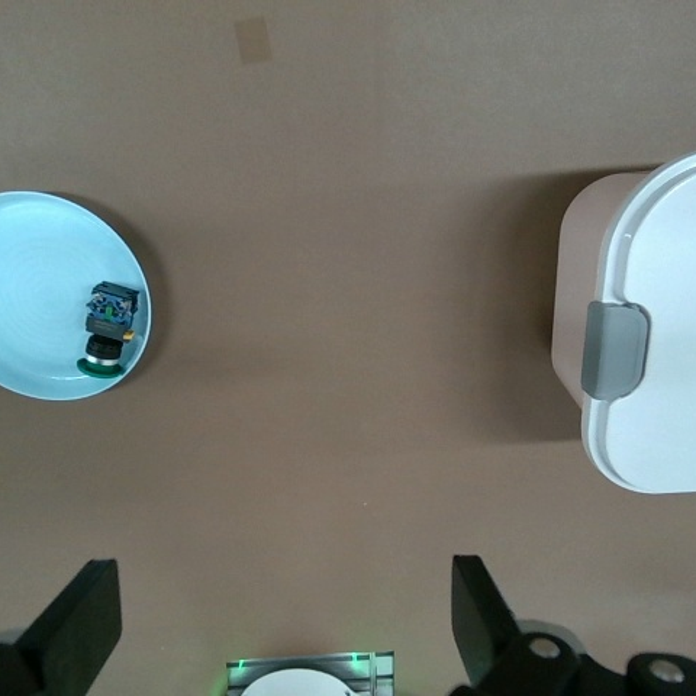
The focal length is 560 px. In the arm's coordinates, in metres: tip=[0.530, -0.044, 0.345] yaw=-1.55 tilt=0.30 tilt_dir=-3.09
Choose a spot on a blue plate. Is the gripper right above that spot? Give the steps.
Blue plate: at (19, 260)
Going straight down, the gripper lands at: (308, 273)
Gap right in the picture ≈ -0.248 m
Gap up in the picture ≈ 0.018 m
Picture right, in the arm's axes = (cos(yaw), sin(yaw)) = (cos(-1.55), sin(-1.55)) = (0.021, -1.000)
Picture up, in the arm's axes = (-sin(yaw), cos(yaw)) = (1.000, 0.021)
Move = gap right × picture right + gap up × picture up = -0.248 × (0.021, -1.000) + 0.018 × (1.000, 0.021) = (0.013, 0.248) m
Target = tip + move = (0.530, -0.044) + (0.013, 0.248) = (0.543, 0.204) m
Length of the move = √(0.013² + 0.248²) = 0.248 m
Lined up (within 0.02 m)? 0.248 ≥ 0.02, so no
